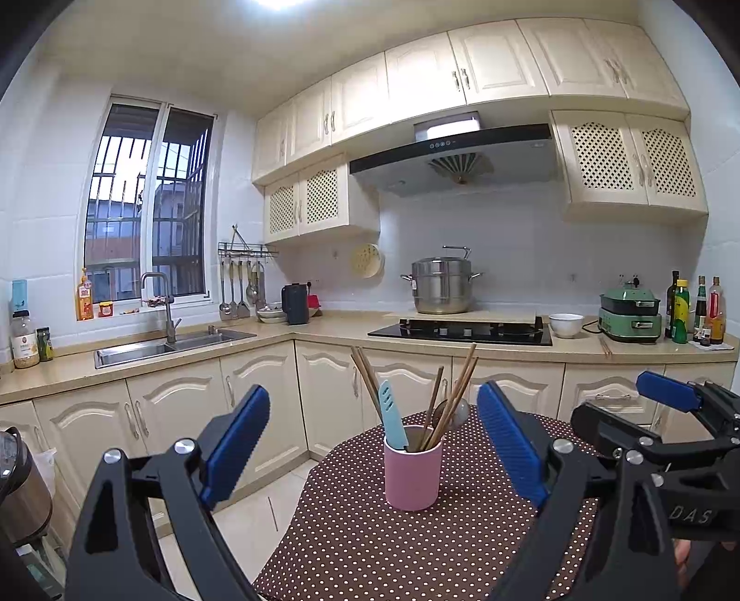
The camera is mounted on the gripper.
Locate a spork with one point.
I can't answer that: there isn't a spork in the photo.
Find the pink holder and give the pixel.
(413, 474)
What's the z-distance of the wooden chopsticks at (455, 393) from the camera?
From where the picture was taken, the wooden chopsticks at (455, 393) is about 342mm away.
